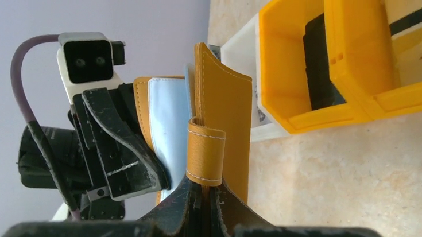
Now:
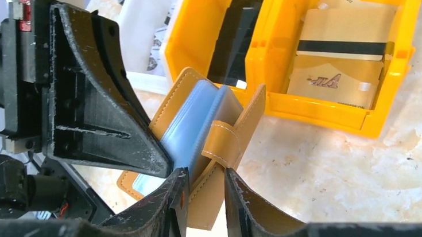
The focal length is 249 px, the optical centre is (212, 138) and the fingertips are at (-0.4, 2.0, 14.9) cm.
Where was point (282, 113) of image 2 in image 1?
[404, 110]
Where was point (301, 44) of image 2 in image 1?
[393, 27]
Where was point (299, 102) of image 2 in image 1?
[418, 90]
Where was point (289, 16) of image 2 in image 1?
[362, 8]
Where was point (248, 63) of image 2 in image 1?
[336, 83]
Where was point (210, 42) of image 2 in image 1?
[300, 74]
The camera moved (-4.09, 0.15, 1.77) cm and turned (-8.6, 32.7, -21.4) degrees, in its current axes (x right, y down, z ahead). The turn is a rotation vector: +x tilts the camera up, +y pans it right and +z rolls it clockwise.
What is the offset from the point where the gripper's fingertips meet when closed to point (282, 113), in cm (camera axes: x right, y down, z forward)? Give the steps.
In image 1: (404, 110)
Lens distortion: small
Without the rotation = (404, 110) rotated by (8.6, -32.7, 21.4) degrees = (241, 116)
Shift in x = 241 − 282 = -41 px
Pixels from centre = 241 − 212 = 29 px
Depth = (focal length × move right − pixels from centre × move ahead) ÷ shift = (249 × (-4.09) − 29 × 1.77) ÷ (-41) = (-1018.41 − 51.33) ÷ (-41) = -1069.74 ÷ (-41) = 26.1 cm
Right of the camera = (x − centre x) × depth ÷ focal length = (282 − 212) × 26.1 ÷ 249 = 7.3 cm
Down from the camera = (y − centre y) × depth ÷ focal length = (113 − 138) × 26.1 ÷ 249 = -2.6 cm
From the fingertips = (right, down, depth) − fingertips = (7.3, -2.6, 26.1) − (-0.4, 2.0, 14.9) = (7.7, -4.6, 11.2) cm
Would closing now pinch that exact spot? no
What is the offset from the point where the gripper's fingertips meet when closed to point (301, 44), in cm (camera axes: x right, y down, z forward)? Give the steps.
In image 1: (393, 27)
Lens distortion: small
Without the rotation = (393, 27) rotated by (8.6, -32.7, 21.4) degrees = (261, 50)
Shift in x = 261 − 301 = -40 px
Pixels from centre = 261 − 212 = 49 px
Depth = (focal length × move right − pixels from centre × move ahead) ÷ shift = (249 × (-4.09) − 49 × 1.77) ÷ (-40) = (-1018.41 − 86.73) ÷ (-40) = -1105.14 ÷ (-40) = 27.6 cm
Right of the camera = (x − centre x) × depth ÷ focal length = (301 − 212) × 27.6 ÷ 249 = 9.9 cm
Down from the camera = (y − centre y) × depth ÷ focal length = (44 − 138) × 27.6 ÷ 249 = -10.4 cm
From the fingertips = (right, down, depth) − fingertips = (9.9, -10.4, 27.6) − (-0.4, 2.0, 14.9) = (10.3, -12.4, 12.7) cm
Would closing now pinch that exact spot? no
